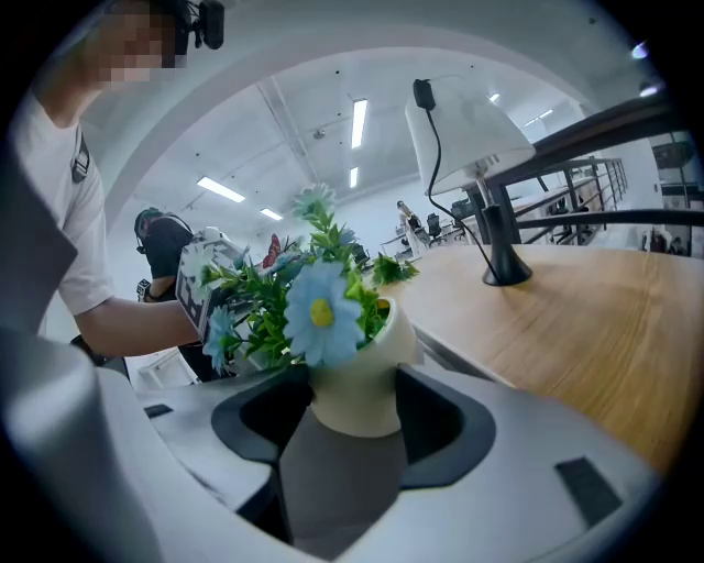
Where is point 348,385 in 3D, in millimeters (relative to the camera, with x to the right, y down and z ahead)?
(-2, 58, 82)

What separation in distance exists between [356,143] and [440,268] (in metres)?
3.33

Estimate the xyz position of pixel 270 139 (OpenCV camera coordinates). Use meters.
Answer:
(-1.405, -2.459, 2.194)

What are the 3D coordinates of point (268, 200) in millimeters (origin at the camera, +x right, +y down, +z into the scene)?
(-2352, -2289, 4216)

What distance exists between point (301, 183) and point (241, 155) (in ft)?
6.98

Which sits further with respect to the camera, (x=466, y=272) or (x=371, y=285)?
(x=371, y=285)

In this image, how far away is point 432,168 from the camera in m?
0.20

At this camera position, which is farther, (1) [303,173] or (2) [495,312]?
(1) [303,173]

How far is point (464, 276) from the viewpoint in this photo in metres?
0.34

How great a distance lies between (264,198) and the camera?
400.4cm

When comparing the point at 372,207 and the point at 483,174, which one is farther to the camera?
the point at 372,207

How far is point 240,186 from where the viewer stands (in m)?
3.03

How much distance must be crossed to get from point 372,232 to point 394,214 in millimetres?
912

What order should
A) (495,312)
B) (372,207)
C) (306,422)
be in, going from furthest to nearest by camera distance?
1. (372,207)
2. (495,312)
3. (306,422)

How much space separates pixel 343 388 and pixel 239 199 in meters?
3.87

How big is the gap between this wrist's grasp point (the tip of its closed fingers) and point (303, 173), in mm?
4772

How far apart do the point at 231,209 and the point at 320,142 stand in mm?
2772

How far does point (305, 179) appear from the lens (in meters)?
4.09

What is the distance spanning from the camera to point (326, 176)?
4.40 m

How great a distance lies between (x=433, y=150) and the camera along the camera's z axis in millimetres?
180

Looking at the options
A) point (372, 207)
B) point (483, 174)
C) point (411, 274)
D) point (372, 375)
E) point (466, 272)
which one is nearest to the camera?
point (372, 375)

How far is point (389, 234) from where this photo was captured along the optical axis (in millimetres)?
5071

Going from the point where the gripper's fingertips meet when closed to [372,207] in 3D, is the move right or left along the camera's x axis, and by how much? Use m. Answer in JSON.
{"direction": "right", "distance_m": 0.712}

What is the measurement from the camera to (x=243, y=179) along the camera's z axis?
2892mm

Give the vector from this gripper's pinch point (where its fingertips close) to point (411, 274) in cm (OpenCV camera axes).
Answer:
(20.3, -7.2, 40.7)

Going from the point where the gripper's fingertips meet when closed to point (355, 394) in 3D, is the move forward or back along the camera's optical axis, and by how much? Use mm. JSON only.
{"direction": "back", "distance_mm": 24}

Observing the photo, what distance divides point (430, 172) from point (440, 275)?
0.927 feet
